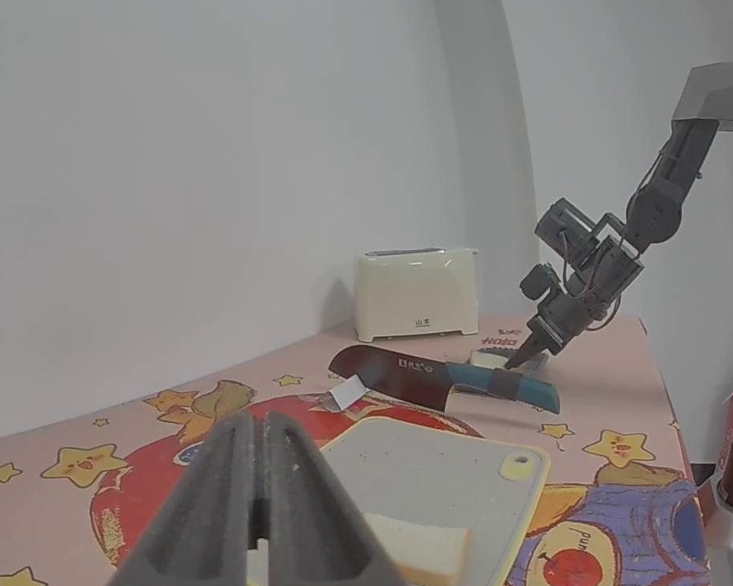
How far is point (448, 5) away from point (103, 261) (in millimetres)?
1802

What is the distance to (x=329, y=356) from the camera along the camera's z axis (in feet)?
2.36

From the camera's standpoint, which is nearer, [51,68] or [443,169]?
[51,68]

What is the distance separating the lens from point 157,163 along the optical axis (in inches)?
20.01

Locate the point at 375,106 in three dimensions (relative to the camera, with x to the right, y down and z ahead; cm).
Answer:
(4.1, -49.7, 106.3)

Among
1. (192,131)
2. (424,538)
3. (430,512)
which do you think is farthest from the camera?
(192,131)

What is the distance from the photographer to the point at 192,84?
549 millimetres

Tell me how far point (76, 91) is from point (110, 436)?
16.82 inches

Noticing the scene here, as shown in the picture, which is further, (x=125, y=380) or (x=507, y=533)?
(x=125, y=380)

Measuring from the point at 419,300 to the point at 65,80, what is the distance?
26.90 inches

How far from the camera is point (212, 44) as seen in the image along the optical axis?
576 millimetres

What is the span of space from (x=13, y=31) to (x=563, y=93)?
1.73 metres

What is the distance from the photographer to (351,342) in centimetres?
79.6

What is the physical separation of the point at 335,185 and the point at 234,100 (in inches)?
12.73

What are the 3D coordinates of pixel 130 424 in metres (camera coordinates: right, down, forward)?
(-0.264, 0.167, 0.432)

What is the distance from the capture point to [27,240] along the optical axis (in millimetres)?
359

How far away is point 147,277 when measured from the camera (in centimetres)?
51.0

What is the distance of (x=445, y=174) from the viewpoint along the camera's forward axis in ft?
5.01

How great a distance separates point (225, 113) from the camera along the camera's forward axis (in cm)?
61.4

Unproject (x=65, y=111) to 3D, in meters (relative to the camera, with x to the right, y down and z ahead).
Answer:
(-0.359, -0.214, 0.380)

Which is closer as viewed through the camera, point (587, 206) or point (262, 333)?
point (262, 333)

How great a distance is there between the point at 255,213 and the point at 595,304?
52.7cm

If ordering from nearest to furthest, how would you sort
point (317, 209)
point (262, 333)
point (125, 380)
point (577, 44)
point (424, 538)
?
point (424, 538) → point (125, 380) → point (262, 333) → point (317, 209) → point (577, 44)
